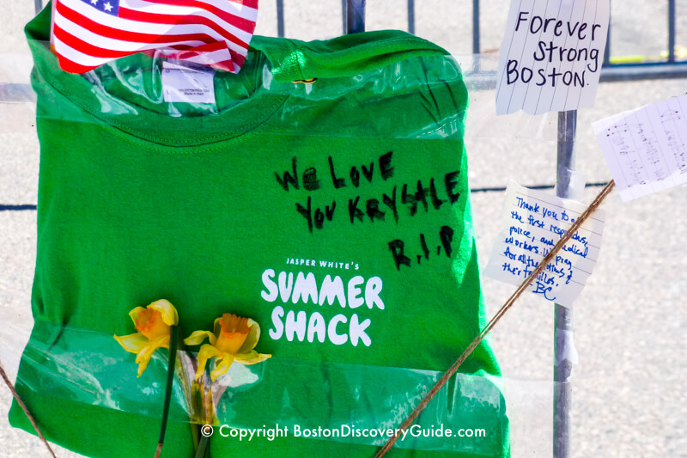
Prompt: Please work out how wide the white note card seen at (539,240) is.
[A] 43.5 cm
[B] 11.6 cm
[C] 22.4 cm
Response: B

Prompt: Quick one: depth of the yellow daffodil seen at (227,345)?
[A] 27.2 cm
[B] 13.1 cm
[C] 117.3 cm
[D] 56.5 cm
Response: C

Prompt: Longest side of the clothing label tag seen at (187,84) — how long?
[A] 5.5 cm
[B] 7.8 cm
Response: A

